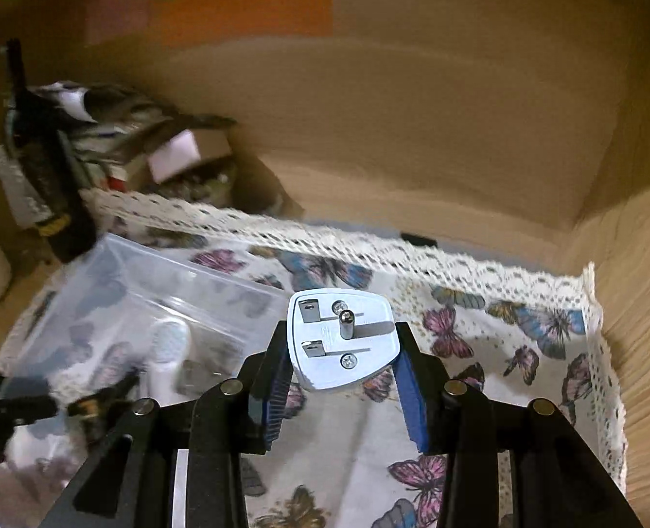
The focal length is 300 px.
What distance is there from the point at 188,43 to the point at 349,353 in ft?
1.173

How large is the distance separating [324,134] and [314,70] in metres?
0.072

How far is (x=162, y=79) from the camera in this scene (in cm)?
28.4

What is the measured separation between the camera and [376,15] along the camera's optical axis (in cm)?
19.8

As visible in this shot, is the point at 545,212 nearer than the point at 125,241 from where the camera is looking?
No

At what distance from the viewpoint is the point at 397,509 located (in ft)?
0.457

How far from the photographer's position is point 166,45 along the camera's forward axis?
0.250 m

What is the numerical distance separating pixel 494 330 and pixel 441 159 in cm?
17.8

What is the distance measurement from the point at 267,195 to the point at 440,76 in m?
0.232

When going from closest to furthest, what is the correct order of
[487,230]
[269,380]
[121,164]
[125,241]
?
[269,380] < [125,241] < [121,164] < [487,230]

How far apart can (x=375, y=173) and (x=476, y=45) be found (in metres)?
0.176

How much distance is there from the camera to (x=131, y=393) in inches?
6.47

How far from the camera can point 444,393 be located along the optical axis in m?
0.073

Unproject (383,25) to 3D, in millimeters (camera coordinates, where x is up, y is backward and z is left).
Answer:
(215, -203, -50)

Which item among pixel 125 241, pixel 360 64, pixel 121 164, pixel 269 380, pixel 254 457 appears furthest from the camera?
pixel 121 164

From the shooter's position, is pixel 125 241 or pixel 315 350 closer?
pixel 315 350

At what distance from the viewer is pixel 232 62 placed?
0.260 metres

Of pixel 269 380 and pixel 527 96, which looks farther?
pixel 527 96

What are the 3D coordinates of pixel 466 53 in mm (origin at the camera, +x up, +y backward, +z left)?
(191, -199, -125)

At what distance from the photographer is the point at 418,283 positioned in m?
0.265

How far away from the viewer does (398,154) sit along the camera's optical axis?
0.960 feet

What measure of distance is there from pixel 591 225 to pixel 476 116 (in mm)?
176

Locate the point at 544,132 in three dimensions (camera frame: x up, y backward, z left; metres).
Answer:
(0.132, -0.220, -0.219)
